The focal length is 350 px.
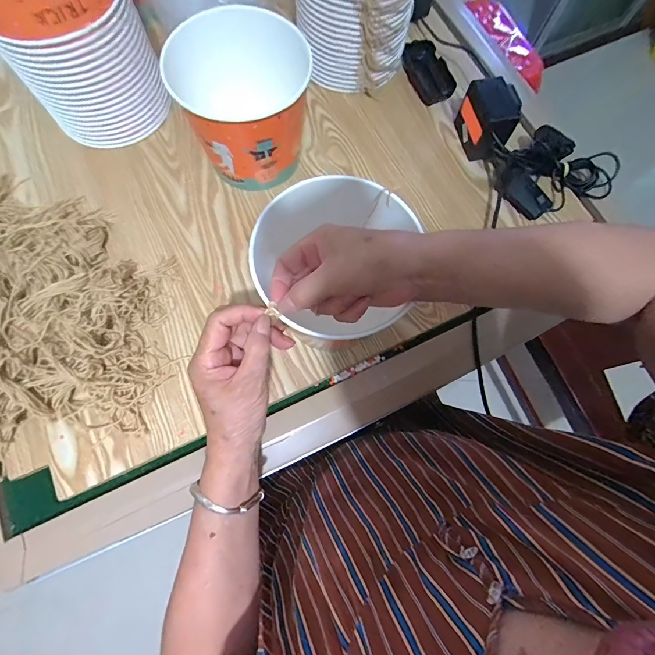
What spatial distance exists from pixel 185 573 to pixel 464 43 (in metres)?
0.870

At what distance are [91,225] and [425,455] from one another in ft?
1.599

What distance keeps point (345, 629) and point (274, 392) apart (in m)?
0.232

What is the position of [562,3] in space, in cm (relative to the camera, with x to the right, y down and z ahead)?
(119.9, -165.3, 177.8)

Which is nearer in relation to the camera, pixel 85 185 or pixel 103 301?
pixel 103 301

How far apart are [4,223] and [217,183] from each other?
262 millimetres

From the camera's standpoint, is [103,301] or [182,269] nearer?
[103,301]

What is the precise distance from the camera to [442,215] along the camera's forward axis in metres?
0.492

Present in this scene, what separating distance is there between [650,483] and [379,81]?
0.587 m

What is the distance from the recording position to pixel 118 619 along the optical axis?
3.422ft

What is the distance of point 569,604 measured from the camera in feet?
0.599

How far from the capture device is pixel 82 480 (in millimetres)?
382

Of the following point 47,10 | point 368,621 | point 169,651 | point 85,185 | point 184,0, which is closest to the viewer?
point 368,621

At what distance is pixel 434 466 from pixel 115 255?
46.4cm

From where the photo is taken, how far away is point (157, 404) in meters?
0.406

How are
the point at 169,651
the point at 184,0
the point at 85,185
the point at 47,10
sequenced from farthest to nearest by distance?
the point at 184,0 > the point at 85,185 > the point at 47,10 > the point at 169,651

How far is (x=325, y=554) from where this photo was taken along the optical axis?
30.2 cm

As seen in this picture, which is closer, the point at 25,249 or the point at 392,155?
the point at 25,249

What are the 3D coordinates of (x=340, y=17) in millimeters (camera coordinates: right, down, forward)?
(17, -409, 460)

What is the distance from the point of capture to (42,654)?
0.991 m

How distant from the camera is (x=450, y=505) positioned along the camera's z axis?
0.300 m

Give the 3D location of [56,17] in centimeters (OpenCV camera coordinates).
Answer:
(-27.8, -31.8, 35.8)

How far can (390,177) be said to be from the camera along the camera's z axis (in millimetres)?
511
